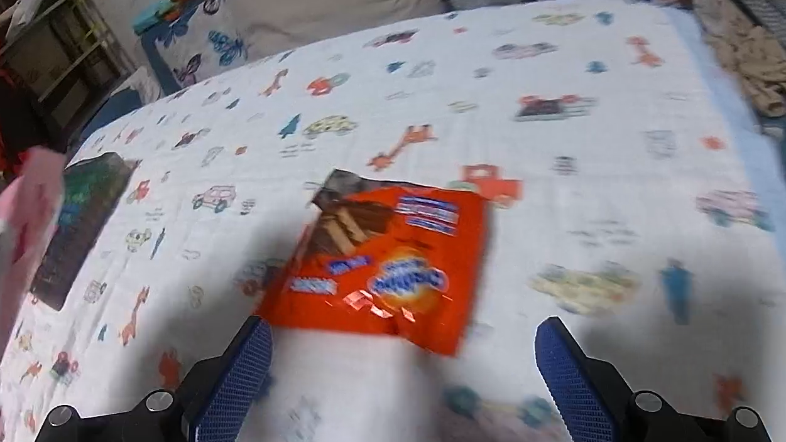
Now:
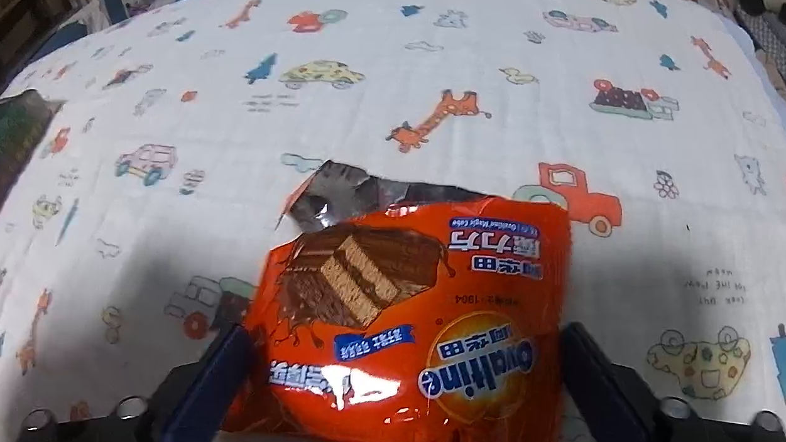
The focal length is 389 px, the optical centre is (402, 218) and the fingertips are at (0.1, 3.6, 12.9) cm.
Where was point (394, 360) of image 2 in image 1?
[360, 275]
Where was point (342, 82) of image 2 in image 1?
[343, 130]
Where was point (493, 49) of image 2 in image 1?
[449, 88]
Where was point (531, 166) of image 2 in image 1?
[459, 168]
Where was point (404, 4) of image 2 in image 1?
[390, 62]
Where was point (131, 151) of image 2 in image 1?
[203, 192]
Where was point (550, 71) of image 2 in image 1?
[489, 97]
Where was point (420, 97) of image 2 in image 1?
[392, 133]
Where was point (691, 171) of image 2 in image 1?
[592, 151]
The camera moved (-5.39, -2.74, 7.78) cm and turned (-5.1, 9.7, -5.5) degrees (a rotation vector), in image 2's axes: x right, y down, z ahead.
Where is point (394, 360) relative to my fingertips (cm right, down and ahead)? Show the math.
Match in image 1: (360, 275)
Lens distortion: small
Without the rotation = (360, 275) rotated by (5.1, -9.7, 5.5) degrees = (288, 234)
Disparity in y = 234 - 360 = -126 px
Pixels from centre = 234 - 218 = 16 px
Depth = (focal length · move down - pixels from centre · move ahead) / disparity = (389 · (-2.74) - 16 · 7.78) / (-126) = (-1065.86 - 124.48) / (-126) = -1190.34 / (-126) = 9.4 cm
Right of the camera ≈ -0.2 cm
Down from the camera ≈ 3.6 cm
From the fingertips = (right, down, depth) - fingertips = (-0.2, 3.6, 9.4) - (0.1, 3.6, 12.9) = (-0.3, 0.0, -3.5) cm
Between the fingers? maybe
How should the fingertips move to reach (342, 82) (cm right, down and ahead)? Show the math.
Match in image 1: (343, 130)
Lens distortion: small
Without the rotation = (343, 130) rotated by (5.1, -9.7, 5.5) degrees = (282, 79)
Disparity in x = 282 - 342 = -60 px
Pixels from centre = 282 - 402 = -120 px
Depth = (focal length · move right - pixels from centre · move ahead) / disparity = (389 · (-5.39) - (-120) · 7.78) / (-60) = (-2096.71 - (-933.6)) / (-60) = -1163.11 / (-60) = 19.4 cm
Right of the camera ≈ -3.2 cm
Down from the camera ≈ -7.2 cm
From the fingertips = (right, down, depth) - fingertips = (-3.2, -7.2, 19.4) - (0.1, 3.6, 12.9) = (-3.3, -10.8, 6.5) cm
Between the fingers? no
